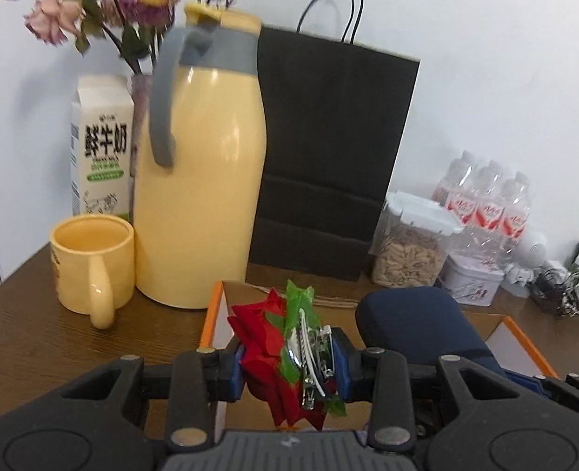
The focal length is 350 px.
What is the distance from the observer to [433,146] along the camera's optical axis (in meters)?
0.55

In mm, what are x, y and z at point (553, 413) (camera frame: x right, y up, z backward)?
(58, -38, -52)

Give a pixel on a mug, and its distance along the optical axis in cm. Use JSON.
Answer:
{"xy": [92, 260], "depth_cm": 28.4}

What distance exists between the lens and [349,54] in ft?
1.31

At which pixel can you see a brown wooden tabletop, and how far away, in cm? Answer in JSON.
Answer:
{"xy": [15, 335], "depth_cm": 25.4}

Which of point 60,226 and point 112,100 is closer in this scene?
point 60,226

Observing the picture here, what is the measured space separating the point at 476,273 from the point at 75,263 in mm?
538

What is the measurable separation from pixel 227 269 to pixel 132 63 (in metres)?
0.31

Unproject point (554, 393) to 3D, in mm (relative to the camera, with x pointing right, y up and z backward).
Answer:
(150, -87, -138)

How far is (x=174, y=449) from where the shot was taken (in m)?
0.05

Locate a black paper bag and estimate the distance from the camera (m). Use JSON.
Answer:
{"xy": [331, 149], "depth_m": 0.445}

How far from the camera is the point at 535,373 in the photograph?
0.887 feet

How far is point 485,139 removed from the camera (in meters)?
0.54

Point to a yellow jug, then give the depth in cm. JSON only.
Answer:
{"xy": [201, 172], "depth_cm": 31.1}

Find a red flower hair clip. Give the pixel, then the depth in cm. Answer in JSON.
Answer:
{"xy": [280, 358], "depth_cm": 11.7}

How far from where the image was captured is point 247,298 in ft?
1.02

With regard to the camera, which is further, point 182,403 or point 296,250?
point 296,250

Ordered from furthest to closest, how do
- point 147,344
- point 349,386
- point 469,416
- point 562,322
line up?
1. point 562,322
2. point 147,344
3. point 349,386
4. point 469,416

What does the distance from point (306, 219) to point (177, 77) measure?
26.0cm

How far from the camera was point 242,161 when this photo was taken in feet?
1.09

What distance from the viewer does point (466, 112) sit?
521 mm

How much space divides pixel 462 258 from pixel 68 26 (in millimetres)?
647
